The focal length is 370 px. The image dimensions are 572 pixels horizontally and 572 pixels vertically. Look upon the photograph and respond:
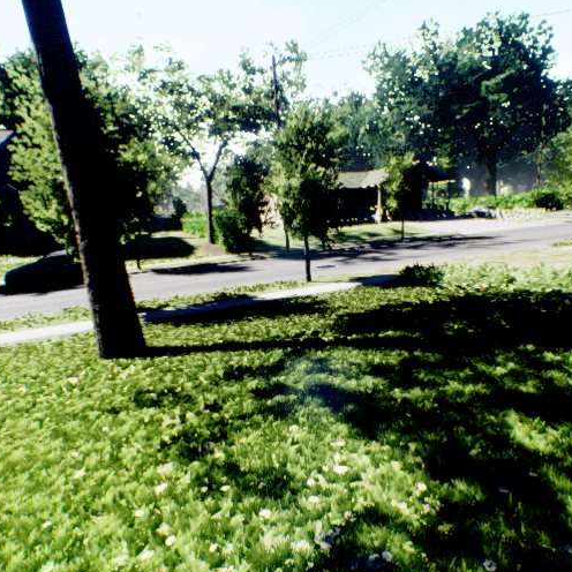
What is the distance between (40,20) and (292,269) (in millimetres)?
14259

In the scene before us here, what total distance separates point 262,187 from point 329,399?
12.5m

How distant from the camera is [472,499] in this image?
2018 mm

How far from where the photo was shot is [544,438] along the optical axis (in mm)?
2488

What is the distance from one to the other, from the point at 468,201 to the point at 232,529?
73468mm

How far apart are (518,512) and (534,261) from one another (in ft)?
56.8

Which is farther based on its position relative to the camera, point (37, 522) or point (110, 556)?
point (37, 522)

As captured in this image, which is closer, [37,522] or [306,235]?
[37,522]

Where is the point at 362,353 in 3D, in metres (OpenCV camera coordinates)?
(1.03, 0.91, 4.86)

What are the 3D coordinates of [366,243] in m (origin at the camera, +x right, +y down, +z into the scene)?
(6.12, -3.14, 28.06)

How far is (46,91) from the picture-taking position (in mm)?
6168

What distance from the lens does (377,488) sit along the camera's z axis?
7.37ft

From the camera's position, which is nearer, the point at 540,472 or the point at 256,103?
the point at 540,472

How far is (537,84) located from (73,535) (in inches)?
3808

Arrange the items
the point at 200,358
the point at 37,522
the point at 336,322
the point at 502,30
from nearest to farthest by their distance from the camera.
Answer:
1. the point at 37,522
2. the point at 200,358
3. the point at 336,322
4. the point at 502,30

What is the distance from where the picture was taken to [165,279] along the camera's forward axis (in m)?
19.1

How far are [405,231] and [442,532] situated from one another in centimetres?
3598

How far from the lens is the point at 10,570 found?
6.51 ft

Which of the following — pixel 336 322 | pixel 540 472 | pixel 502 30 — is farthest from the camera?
pixel 502 30

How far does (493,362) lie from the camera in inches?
151

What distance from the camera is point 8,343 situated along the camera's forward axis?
392 inches

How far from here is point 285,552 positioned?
6.04ft

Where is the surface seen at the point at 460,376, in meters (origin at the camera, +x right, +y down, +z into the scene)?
(1.82, 0.95, 3.72)
